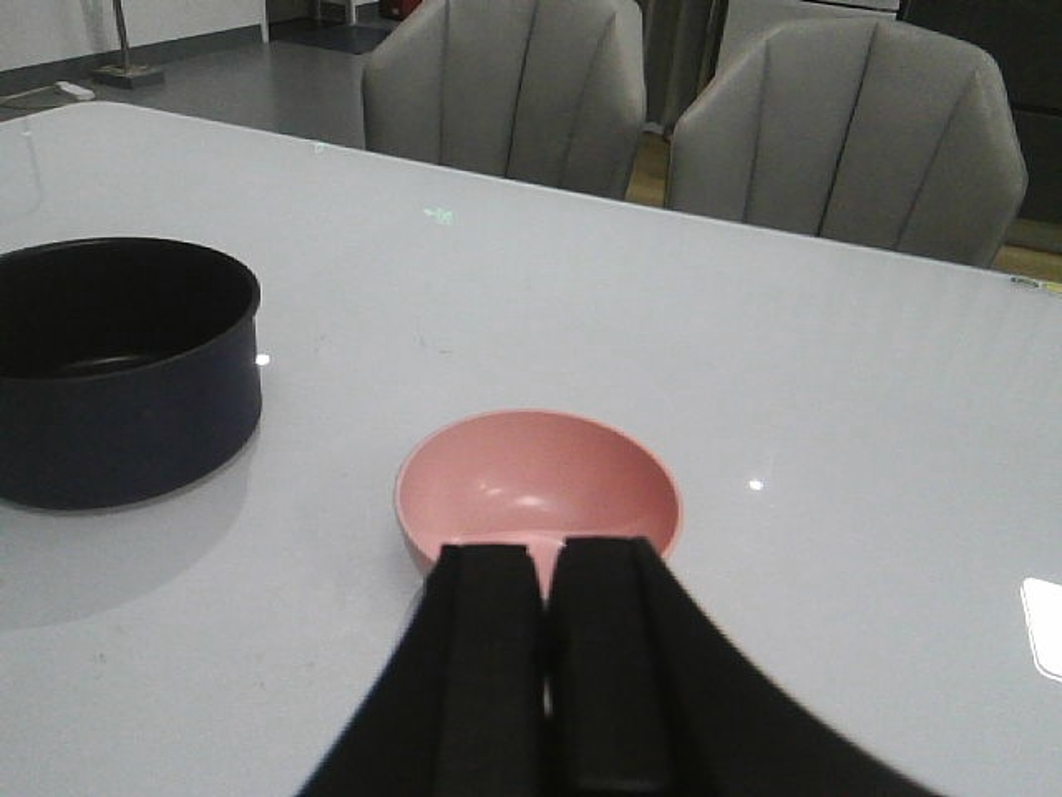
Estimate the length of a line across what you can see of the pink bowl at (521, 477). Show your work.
True size: about 13.7 cm
Opposite edges: (399, 474), (678, 527)
Size in the image = sqrt((678 - 399)^2 + (527 - 474)^2) = 284 px
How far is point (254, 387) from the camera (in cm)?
48.3
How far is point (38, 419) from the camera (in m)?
0.393
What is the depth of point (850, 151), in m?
1.222
